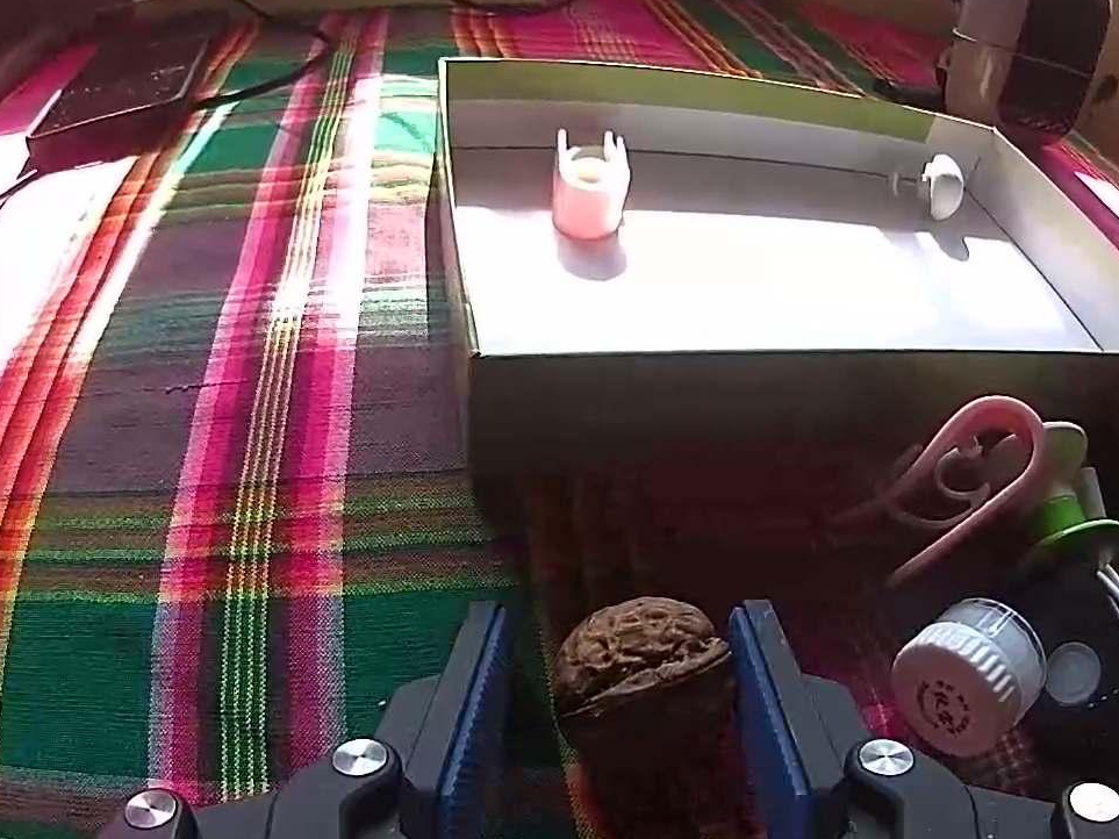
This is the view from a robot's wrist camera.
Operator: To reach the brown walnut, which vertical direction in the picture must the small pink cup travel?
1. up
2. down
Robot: 2
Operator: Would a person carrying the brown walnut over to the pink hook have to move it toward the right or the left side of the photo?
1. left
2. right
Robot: 2
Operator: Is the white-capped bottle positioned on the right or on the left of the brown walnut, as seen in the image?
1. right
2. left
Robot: 1
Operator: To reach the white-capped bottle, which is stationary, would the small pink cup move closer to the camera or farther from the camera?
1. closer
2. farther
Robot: 1
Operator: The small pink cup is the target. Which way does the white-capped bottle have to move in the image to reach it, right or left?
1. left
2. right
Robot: 1
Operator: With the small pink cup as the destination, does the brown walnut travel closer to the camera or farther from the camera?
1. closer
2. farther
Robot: 2
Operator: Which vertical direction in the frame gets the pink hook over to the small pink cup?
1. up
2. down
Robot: 1
